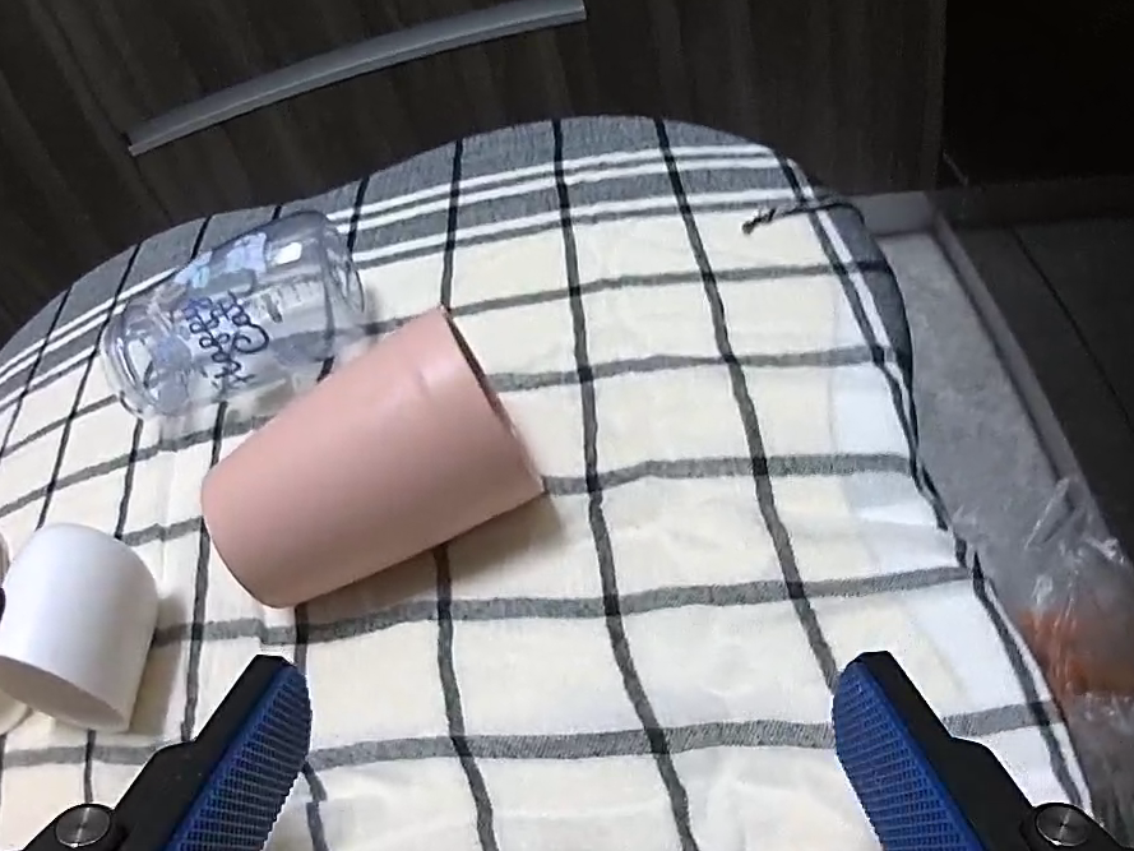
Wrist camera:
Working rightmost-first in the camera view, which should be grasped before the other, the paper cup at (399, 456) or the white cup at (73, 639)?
The paper cup.

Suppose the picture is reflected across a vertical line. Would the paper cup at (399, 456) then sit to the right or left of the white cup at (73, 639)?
Left.

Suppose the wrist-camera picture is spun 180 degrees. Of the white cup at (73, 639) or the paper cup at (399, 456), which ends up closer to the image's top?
The white cup.

